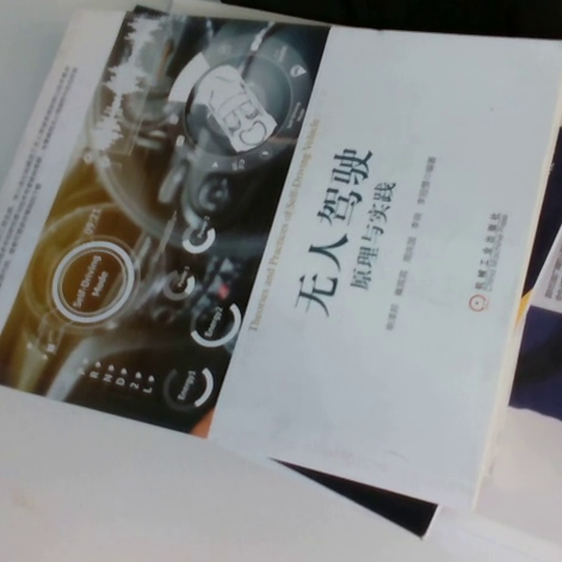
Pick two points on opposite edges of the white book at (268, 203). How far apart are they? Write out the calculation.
Physical span ≈ 19.1 cm
Edges: (210, 438), (313, 27)
Span in the image = √((313 - 210)² + (438 - 27)²) = 424 px
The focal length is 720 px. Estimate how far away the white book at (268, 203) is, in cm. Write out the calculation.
Distance from the camera = focal length · physical span / span in the image = 720 · 19.1 / 424 = 32.4 cm
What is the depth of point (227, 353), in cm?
29.6
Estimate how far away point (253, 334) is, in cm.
29.6
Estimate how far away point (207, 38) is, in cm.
35.1
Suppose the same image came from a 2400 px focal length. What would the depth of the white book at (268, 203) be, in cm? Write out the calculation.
Distance from the camera = focal length · physical span / span in the image = 2400 · 19.1 / 424 = 108.1 cm
